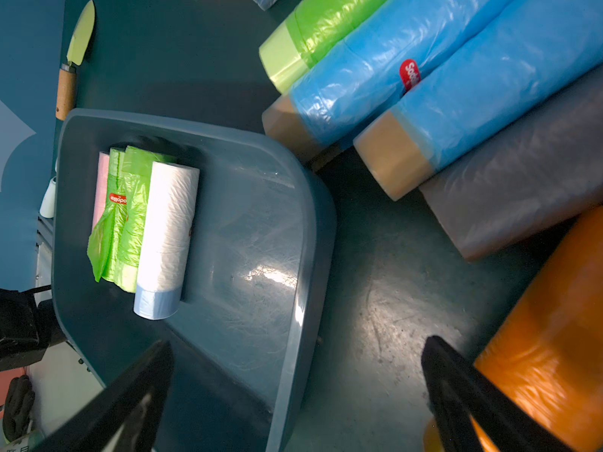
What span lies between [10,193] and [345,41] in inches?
28.24

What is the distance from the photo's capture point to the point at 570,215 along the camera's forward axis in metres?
0.117

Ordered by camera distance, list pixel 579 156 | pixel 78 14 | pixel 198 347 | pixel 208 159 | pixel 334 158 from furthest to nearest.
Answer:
pixel 78 14 → pixel 198 347 → pixel 208 159 → pixel 334 158 → pixel 579 156

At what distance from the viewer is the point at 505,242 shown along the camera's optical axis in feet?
0.412

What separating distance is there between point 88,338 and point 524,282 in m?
0.412

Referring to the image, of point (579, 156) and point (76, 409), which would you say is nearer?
point (579, 156)

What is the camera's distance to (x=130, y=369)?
0.245 feet

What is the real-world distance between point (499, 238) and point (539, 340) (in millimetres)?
43

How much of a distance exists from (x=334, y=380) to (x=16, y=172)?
0.704 m

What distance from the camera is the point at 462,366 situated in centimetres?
8.3

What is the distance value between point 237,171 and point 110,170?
0.159 meters

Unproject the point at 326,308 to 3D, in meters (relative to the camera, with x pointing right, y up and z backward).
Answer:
(0.020, -0.061, -0.208)

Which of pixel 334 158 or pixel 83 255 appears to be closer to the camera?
pixel 334 158

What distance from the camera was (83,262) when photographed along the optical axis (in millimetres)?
330

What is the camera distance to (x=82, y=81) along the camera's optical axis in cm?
40.2

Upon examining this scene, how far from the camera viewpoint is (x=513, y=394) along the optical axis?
0.124 meters

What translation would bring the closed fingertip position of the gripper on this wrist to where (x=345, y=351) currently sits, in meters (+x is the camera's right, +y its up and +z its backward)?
(0.035, -0.043, -0.106)

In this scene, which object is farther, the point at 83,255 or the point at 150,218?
the point at 83,255

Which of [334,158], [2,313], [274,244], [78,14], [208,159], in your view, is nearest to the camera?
[334,158]

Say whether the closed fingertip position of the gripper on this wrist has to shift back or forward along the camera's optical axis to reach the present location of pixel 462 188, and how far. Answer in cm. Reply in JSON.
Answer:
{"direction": "forward", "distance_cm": 3.0}

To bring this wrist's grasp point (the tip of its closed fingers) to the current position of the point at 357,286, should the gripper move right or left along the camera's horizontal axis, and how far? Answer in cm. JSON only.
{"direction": "right", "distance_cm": 4.3}

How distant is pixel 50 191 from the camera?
429mm

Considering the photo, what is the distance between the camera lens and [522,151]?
0.380ft

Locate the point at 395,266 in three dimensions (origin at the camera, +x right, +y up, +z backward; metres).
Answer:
(0.065, -0.025, -0.182)

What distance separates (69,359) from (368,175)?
24.92 inches

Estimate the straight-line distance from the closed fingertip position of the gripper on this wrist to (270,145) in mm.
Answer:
99

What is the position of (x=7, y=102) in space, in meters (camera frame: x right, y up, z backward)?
(-0.552, 0.216, -0.430)
